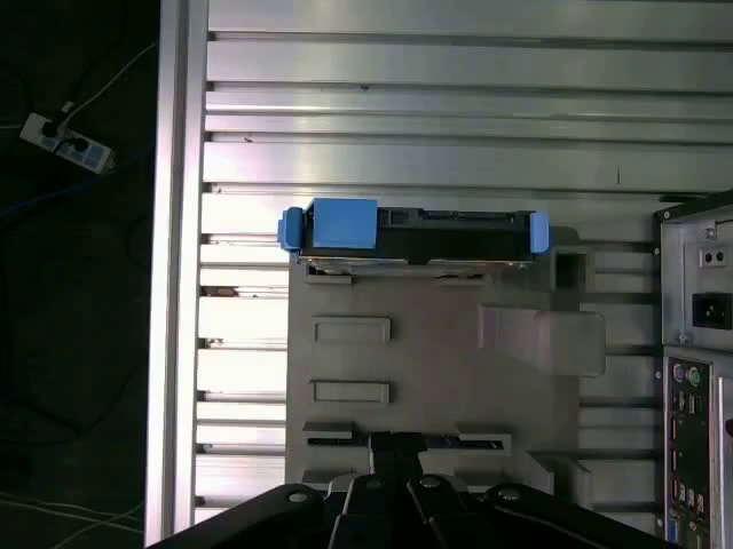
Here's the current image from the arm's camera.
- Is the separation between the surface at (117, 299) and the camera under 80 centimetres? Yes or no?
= No.
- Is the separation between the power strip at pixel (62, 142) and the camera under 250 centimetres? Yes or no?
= Yes.
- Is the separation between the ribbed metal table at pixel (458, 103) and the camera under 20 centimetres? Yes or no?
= No.
